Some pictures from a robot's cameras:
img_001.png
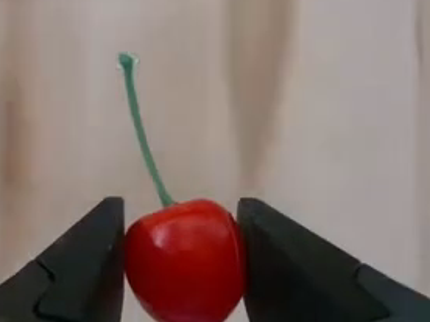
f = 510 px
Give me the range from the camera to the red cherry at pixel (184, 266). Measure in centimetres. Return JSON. {"value_cm": 9.2}
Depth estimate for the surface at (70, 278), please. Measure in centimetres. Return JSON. {"value_cm": 6.7}
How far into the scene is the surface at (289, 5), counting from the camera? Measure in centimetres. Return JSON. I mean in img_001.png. {"value_cm": 21.0}
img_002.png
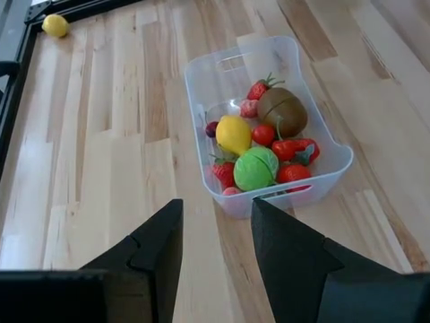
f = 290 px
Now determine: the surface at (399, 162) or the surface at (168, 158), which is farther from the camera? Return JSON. {"value": "surface at (168, 158)"}
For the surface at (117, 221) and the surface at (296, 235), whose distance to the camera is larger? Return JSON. {"value": "surface at (117, 221)"}
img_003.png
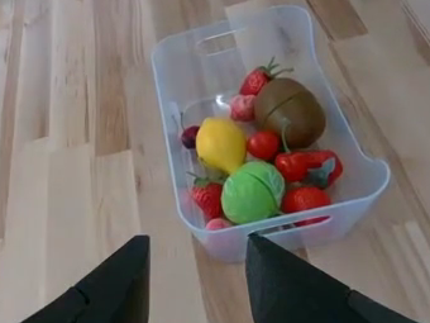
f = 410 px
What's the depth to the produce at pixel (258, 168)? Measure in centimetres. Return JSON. {"value_cm": 31.6}
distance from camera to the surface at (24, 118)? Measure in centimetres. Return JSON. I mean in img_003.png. {"value_cm": 44.4}
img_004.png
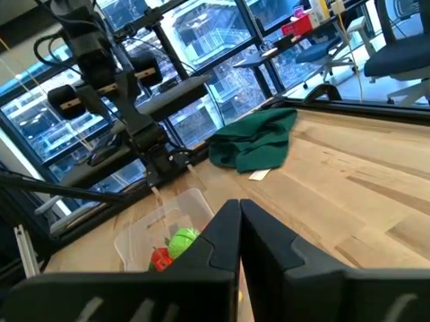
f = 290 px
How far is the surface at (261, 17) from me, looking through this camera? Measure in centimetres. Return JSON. {"value_cm": 343.0}
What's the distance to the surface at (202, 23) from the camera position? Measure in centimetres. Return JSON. {"value_cm": 335.9}
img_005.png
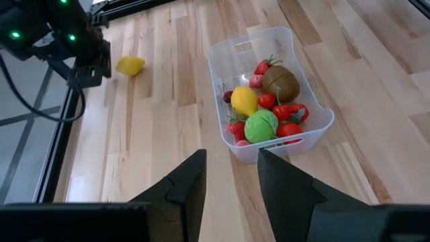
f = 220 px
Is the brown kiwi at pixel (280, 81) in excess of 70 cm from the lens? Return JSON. {"value": false}
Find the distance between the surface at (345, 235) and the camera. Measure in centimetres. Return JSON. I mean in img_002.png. {"value_cm": 30.5}
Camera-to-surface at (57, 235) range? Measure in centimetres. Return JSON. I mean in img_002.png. {"value_cm": 35.7}
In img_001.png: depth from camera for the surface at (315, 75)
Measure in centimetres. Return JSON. {"value_cm": 21.3}
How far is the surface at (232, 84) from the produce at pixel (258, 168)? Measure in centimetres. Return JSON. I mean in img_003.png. {"value_cm": 14.4}
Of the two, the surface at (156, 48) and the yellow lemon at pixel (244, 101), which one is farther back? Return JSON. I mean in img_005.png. {"value": "surface at (156, 48)"}
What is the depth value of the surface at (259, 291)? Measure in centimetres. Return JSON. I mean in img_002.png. {"value_cm": 29.1}
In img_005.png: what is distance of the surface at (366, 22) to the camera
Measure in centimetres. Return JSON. {"value_cm": 41.6}
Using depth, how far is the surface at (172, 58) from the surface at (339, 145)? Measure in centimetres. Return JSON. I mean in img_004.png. {"value_cm": 121.9}
